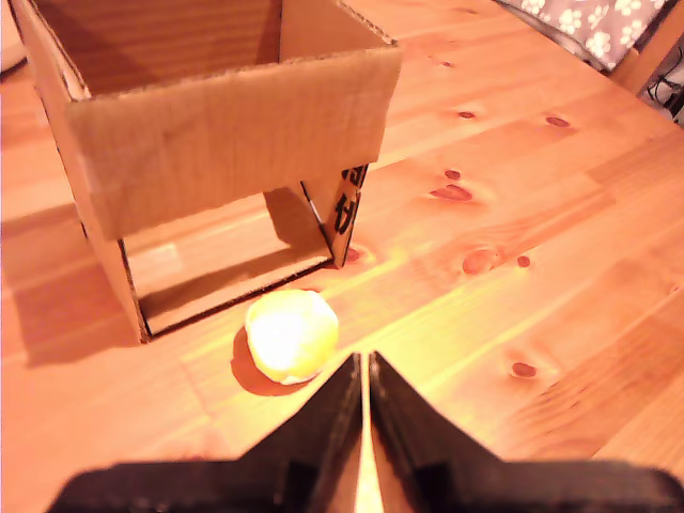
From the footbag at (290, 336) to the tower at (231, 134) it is 12cm.
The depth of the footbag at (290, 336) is 28cm.
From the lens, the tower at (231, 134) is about 21cm away.
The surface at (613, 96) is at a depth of 61cm.
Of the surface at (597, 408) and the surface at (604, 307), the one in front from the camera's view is the surface at (597, 408).
